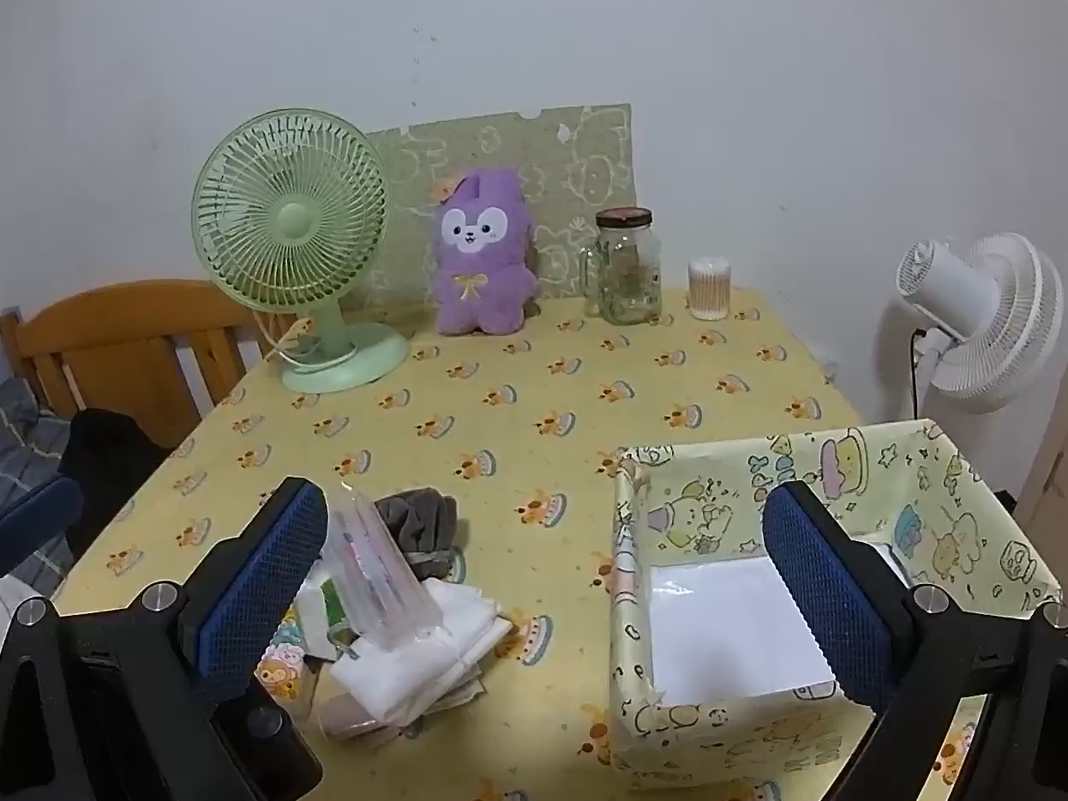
- Reading this photo right to left, which comes first, the white fan at (993, 303) or the purple plush?
- The white fan.
- If depth keying removed only the more distant of the purple plush and the green fan at (288, 206), would the green fan at (288, 206) disappear from the picture?
- No.
- If the picture were gradually cropped from its left side, which of the purple plush or the green fan at (288, 206) would survive longer?
- The purple plush.
- Would the purple plush need a longer hook than the green fan at (288, 206) to pull it in to the camera?
- Yes.
- If a visual-servo error is the white fan at (993, 303)'s pixel position minus the green fan at (288, 206)'s, does the x part of that error point right or left?
- Right.
